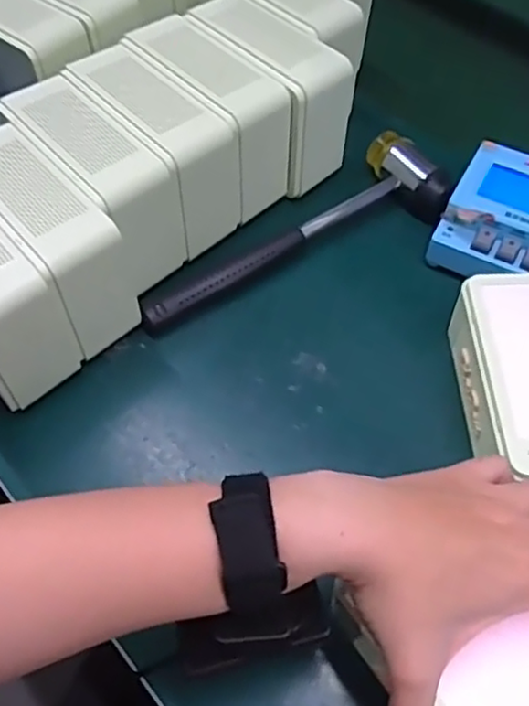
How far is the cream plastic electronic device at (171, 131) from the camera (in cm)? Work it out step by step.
Endpoints: (116, 44), (234, 229)
Real size ~ 16.4 cm
Size in pixels = sqrt((234 - 116)**2 + (229 - 44)**2) = 219 px
Focal length ~ 660 px
Distance from the camera = focal length * real size / size in pixels = 660 * 16.4 / 219 = 49.4 cm
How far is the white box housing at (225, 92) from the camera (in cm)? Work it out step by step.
Endpoints: (169, 16), (285, 195)
Real size ~ 16.4 cm
Size in pixels = sqrt((285 - 169)**2 + (195 - 16)**2) = 213 px
Distance from the camera = focal length * real size / size in pixels = 660 * 16.4 / 213 = 50.8 cm
